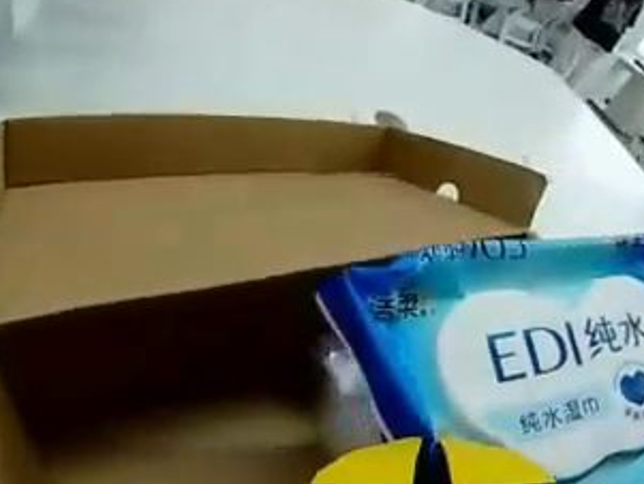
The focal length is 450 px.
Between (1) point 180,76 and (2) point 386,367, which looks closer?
(2) point 386,367

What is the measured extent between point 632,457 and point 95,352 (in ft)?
0.663

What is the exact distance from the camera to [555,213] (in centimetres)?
48.2

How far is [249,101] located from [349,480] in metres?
0.375

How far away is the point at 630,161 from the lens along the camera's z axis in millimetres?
795

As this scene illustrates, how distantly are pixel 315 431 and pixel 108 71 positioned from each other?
349mm

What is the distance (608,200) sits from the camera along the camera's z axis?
586 millimetres

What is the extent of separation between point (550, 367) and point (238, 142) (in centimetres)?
24.1

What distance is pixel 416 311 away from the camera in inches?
5.47

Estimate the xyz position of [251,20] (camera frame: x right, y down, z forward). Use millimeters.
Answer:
(-105, -283, 538)

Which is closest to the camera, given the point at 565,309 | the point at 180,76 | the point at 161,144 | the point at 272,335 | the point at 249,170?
the point at 565,309

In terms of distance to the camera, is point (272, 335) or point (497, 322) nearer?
point (497, 322)

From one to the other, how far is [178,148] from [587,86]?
408.7 cm

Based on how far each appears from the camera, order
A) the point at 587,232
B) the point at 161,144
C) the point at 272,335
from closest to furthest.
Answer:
1. the point at 272,335
2. the point at 161,144
3. the point at 587,232

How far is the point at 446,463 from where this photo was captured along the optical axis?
0.095m

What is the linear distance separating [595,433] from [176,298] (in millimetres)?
154

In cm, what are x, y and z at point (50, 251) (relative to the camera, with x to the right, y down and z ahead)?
(-11.5, 0.4, 16.5)

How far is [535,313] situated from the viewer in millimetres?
143

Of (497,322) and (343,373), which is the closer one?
(497,322)

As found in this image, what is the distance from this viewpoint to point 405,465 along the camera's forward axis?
9.3cm

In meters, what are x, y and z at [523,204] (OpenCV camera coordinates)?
(0.127, -0.024, 0.267)

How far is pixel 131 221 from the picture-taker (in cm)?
20.6

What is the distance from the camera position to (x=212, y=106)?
386 mm
